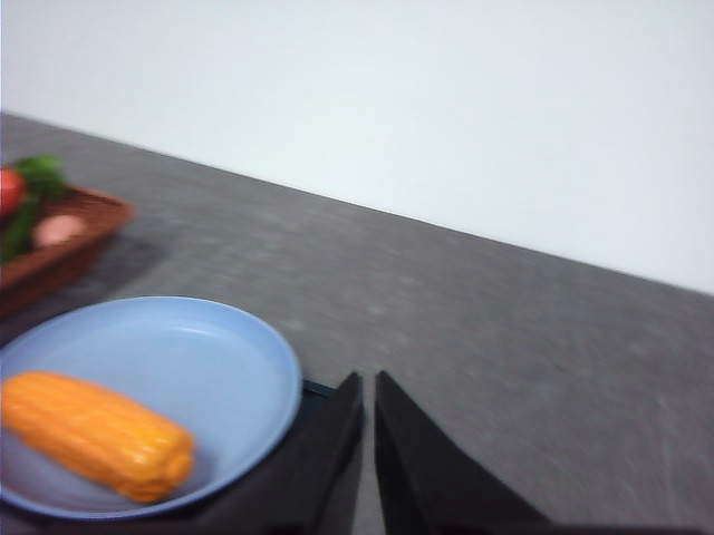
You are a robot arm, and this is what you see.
Which of the spot at pixel (627, 155) and the spot at pixel (30, 348) is at the front, depth-wise? Answer in a sentence.
The spot at pixel (30, 348) is the nearer one.

Which of the spot at pixel (164, 399) and the spot at pixel (315, 128) is at the front, depth-wise? Answer in a sentence.
The spot at pixel (164, 399) is the nearer one.

Which of the spot at pixel (291, 184) and the spot at pixel (454, 418) is at the front, depth-wise? Answer in a sentence.
The spot at pixel (454, 418) is the nearer one.

I'd like to know the distance between the spot at pixel (291, 184) and the spot at pixel (26, 197). In centimetres, please. Answer in a sentence.
The distance is about 35.6 centimeters.

depth of the spot at pixel (26, 197)
In centimetres, please. Tell me briefly.
Estimated at 47.8 centimeters.

